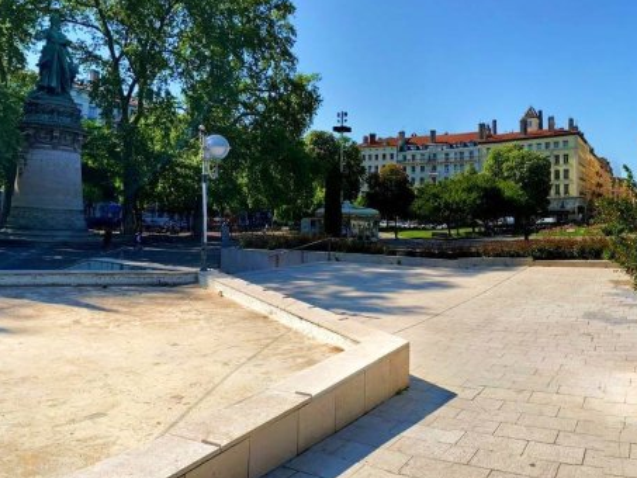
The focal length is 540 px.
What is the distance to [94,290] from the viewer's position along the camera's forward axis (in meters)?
11.2

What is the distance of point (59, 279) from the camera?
11.6 m

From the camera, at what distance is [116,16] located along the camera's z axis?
3286 cm

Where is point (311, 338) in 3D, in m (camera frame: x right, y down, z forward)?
(-0.08, 1.24, 6.81)

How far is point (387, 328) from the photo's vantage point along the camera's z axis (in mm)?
8210

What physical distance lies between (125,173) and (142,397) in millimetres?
31064

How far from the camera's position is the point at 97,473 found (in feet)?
8.38

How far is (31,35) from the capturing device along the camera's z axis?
3049 centimetres

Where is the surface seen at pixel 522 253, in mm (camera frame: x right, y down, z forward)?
(7155, 517, 18687)

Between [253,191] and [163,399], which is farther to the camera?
[253,191]

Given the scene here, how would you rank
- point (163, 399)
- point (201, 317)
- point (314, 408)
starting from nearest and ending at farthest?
1. point (314, 408)
2. point (163, 399)
3. point (201, 317)

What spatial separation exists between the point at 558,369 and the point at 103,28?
3389cm

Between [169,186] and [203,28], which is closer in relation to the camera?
[203,28]

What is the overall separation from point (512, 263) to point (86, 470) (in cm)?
1747

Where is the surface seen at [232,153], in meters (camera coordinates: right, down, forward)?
(-5.15, -5.14, 33.31)

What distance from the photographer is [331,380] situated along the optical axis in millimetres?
3914

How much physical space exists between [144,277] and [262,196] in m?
24.3

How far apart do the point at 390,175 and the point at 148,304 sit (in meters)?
52.6

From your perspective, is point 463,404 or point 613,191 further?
point 613,191

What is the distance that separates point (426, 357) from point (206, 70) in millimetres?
29951

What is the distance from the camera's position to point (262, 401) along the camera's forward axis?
11.5 ft

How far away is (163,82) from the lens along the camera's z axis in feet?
109

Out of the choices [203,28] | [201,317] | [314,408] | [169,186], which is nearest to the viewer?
[314,408]
